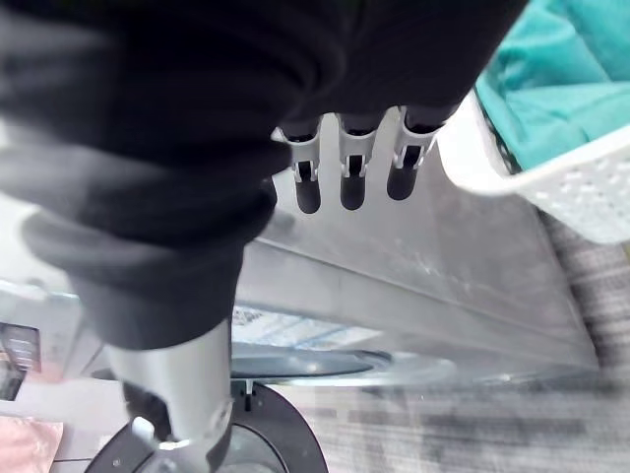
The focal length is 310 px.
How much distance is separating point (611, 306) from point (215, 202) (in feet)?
2.01

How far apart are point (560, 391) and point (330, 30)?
0.63m

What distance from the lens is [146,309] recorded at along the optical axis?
69 mm

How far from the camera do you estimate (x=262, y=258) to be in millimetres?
211

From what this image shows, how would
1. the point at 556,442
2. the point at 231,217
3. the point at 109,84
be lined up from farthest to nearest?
the point at 556,442, the point at 231,217, the point at 109,84

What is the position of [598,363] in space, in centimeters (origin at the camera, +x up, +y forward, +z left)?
(-16.1, 44.5, -42.9)

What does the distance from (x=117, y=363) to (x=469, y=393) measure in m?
0.67

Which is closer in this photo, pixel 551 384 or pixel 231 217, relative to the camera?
pixel 231 217

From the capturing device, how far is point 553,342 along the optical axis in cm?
40.7

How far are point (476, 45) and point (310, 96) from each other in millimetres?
41

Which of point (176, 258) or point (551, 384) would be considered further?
point (551, 384)

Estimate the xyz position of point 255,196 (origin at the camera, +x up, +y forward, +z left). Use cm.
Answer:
(1.2, 6.8, 1.0)

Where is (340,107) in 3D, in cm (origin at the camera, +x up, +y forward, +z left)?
(3.9, 8.6, -1.1)

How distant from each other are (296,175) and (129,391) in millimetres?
123

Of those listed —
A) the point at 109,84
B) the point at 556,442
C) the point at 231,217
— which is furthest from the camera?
the point at 556,442

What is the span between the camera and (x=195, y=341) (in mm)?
81

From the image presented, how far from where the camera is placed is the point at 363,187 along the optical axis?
0.605 feet

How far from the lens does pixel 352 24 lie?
5.7cm

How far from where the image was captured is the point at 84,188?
5.3cm

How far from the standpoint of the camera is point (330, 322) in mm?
234

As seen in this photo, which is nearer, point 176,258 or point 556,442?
point 176,258

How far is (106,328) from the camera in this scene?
7.2cm

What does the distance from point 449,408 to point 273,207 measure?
69.9 cm
